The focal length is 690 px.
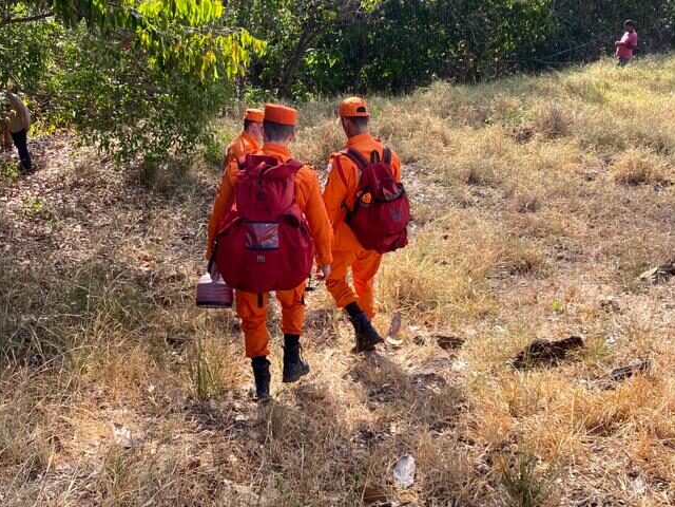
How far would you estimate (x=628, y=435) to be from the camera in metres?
3.11

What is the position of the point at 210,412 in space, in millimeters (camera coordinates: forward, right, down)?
(3577, -661, 826)

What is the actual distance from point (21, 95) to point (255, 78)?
7.24m

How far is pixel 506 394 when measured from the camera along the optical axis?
344 cm

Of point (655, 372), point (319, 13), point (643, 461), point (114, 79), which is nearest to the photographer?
point (643, 461)

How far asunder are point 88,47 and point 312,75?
8.21 metres

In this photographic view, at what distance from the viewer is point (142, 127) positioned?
6924mm

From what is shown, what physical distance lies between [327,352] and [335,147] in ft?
14.0

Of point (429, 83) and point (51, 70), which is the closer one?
point (51, 70)

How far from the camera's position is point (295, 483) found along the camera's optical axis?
294 cm

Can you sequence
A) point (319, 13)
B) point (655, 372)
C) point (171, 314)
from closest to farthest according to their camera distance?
point (655, 372)
point (171, 314)
point (319, 13)

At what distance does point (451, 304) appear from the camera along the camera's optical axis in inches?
184

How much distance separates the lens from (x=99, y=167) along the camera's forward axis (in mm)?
7349

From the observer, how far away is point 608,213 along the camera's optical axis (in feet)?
20.0

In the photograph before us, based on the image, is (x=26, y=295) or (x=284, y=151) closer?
(x=284, y=151)

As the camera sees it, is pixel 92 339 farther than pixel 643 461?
Yes

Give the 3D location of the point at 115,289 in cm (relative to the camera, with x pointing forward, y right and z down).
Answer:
(469, -151, 25)

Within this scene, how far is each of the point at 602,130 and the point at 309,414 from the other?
20.4 feet

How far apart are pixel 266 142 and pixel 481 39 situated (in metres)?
12.4

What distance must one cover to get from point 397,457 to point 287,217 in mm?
1220

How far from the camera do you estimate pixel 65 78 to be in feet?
21.9

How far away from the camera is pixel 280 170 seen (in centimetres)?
316

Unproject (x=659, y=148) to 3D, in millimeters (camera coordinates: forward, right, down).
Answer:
(7769, 3684, -1200)
